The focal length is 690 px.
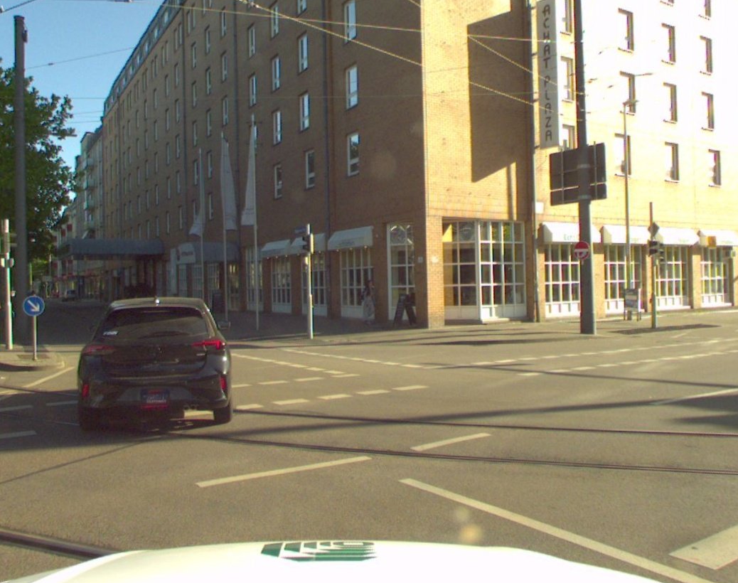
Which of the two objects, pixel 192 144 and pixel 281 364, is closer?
pixel 281 364

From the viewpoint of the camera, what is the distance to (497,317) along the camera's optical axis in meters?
26.4

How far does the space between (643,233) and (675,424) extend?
83.3 feet

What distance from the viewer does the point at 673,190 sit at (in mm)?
33294

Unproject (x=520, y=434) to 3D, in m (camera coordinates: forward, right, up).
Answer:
(7.15, 1.48, -1.42)

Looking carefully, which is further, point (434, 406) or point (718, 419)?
point (434, 406)

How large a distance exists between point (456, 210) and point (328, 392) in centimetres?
1583

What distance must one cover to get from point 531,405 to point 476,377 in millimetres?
2878

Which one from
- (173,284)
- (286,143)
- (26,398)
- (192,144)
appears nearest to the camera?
(26,398)

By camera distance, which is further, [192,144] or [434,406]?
[192,144]

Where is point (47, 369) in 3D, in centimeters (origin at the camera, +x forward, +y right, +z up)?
(1318, -643, -153)

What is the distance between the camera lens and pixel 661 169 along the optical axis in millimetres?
32764

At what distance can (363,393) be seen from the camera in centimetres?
1012

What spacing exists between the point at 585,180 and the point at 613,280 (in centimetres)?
861

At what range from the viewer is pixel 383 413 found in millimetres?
8397

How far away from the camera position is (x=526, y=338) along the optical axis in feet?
67.7

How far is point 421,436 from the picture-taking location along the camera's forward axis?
7.06 meters

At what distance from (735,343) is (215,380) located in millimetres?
15472

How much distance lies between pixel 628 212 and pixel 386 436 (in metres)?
24.1

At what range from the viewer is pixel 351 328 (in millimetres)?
24851

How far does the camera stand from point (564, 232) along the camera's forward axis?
27.8 meters

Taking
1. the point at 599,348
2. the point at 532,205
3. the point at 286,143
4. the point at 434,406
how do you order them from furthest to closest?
the point at 286,143, the point at 532,205, the point at 599,348, the point at 434,406

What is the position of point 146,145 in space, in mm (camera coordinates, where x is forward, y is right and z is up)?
(62476, -20979, 13435)
